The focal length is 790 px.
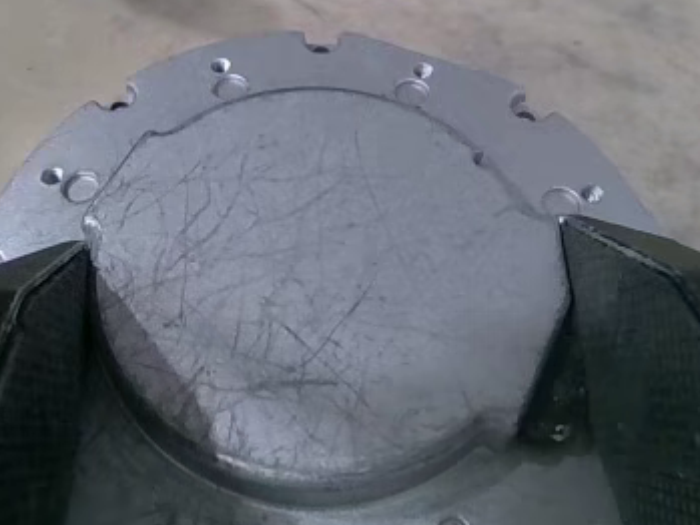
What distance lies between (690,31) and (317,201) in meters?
0.122

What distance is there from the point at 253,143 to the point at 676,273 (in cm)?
5.3

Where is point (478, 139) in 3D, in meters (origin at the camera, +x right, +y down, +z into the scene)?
(0.018, -0.017, 0.112)

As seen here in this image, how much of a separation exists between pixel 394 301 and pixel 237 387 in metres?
0.021

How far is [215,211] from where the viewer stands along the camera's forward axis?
9.9cm

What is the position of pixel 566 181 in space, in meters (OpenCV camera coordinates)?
(0.029, -0.011, 0.110)

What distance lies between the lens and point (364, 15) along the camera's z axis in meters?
0.190

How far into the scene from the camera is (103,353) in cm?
9.2

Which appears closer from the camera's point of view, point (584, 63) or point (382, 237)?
point (382, 237)

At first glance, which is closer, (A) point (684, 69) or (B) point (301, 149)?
(B) point (301, 149)

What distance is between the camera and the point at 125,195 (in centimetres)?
10.0

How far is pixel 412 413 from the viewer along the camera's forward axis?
0.090 metres

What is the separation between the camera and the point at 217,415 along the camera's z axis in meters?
0.087

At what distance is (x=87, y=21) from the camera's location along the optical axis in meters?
0.190

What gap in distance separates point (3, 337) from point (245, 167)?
4.2 cm

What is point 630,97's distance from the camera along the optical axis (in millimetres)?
172

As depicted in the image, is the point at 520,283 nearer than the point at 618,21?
Yes

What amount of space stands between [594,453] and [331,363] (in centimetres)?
3.1

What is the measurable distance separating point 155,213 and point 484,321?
42mm

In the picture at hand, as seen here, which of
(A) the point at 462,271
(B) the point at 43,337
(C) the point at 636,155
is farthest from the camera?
(C) the point at 636,155

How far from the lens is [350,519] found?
87mm

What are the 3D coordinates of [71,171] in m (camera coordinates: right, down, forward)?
(-0.037, -0.012, 0.102)

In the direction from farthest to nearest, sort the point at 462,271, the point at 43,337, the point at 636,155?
the point at 636,155 > the point at 462,271 > the point at 43,337
